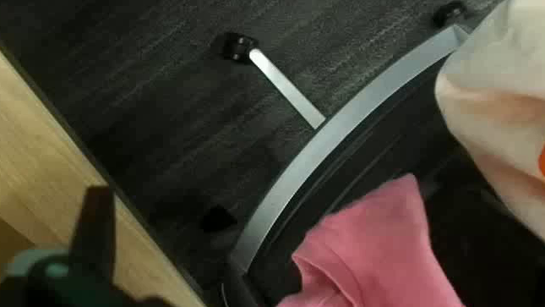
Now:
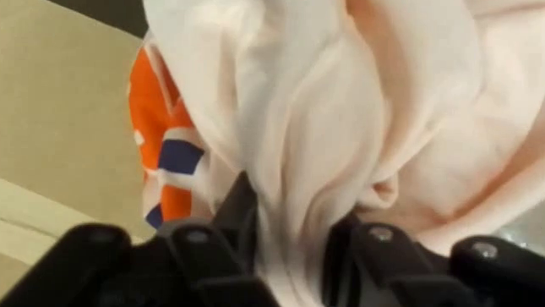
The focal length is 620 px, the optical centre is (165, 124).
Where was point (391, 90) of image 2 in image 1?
out of view
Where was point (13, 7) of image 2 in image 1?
out of view
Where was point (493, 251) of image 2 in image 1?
on the gripper
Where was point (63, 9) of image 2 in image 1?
out of view
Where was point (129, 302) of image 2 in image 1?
on the gripper
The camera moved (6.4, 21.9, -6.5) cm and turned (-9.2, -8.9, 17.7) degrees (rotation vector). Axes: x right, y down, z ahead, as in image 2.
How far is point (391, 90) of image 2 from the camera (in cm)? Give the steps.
Same point in image 1: out of view, so can't triangulate
Estimated depth ~ 14.7 cm
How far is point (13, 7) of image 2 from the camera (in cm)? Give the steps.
Same point in image 1: out of view, so can't triangulate
Estimated depth ~ 43.5 cm
